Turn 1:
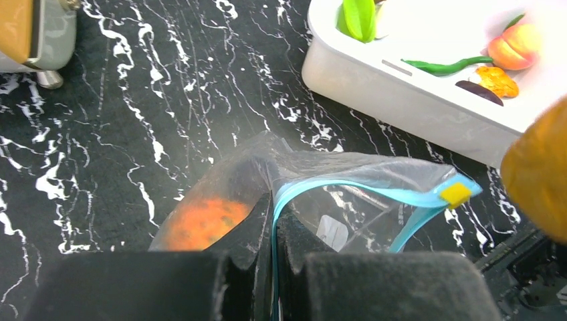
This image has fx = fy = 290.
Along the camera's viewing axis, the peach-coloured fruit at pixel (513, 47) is 48.2 centimetres out.
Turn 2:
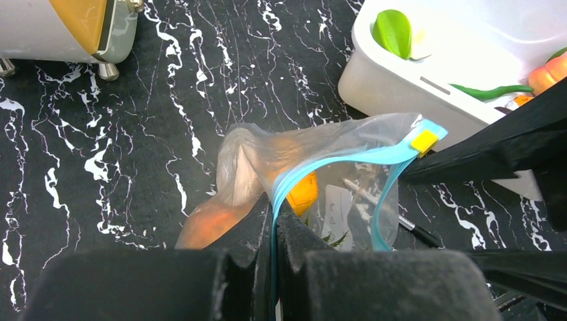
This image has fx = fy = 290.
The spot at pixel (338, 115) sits 44.5 centimetres from the camera.
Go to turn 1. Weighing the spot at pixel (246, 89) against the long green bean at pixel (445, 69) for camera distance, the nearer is the spot at pixel (246, 89).
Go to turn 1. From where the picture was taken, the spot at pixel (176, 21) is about 42.4 centimetres away.
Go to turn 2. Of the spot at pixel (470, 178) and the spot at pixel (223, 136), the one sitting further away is the spot at pixel (223, 136).
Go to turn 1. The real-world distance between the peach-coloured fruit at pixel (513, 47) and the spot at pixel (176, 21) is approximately 55.1 centimetres.
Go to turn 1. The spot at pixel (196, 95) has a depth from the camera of 40.1 centimetres.
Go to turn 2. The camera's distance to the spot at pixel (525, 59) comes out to 52.2 centimetres.
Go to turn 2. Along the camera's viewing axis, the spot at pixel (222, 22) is 45.9 centimetres out.
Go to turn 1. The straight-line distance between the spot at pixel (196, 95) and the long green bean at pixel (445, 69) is 41.1 centimetres.
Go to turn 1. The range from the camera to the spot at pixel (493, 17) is 50.5 centimetres.
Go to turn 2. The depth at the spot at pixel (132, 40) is 39.3 centimetres.
